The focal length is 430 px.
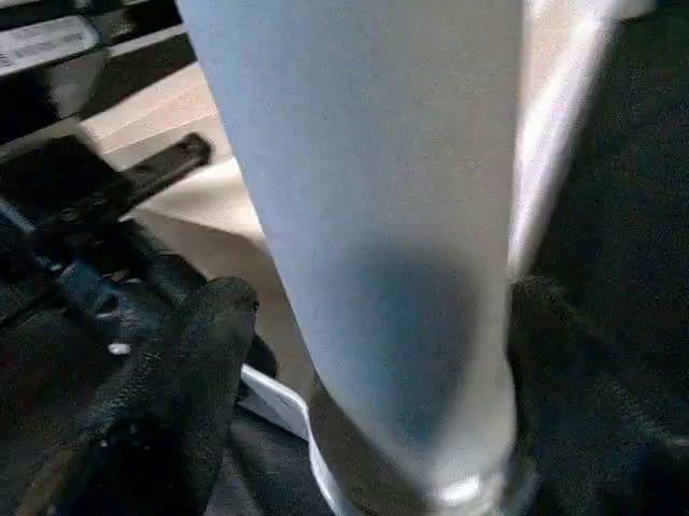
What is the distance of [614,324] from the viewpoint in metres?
0.172

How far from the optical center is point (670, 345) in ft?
0.525

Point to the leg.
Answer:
(376, 216)

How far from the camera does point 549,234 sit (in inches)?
8.47
